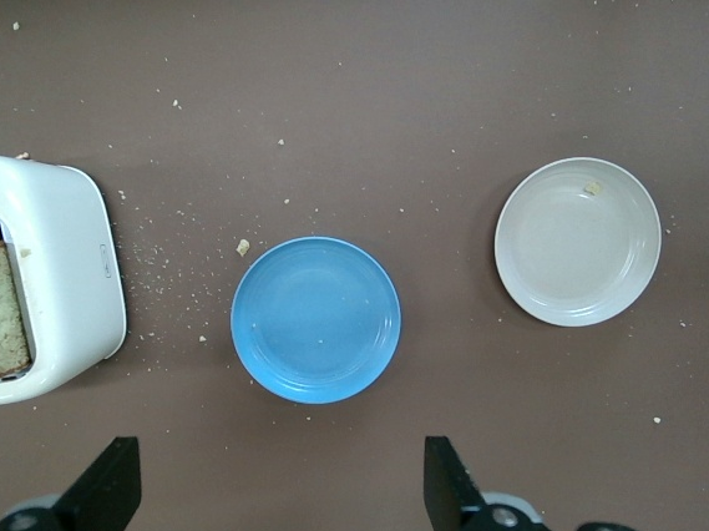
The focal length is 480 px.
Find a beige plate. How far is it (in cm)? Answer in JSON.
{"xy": [578, 242], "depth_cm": 57.1}
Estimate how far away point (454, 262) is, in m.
0.579
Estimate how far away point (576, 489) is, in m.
0.610
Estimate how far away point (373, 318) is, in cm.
57.6
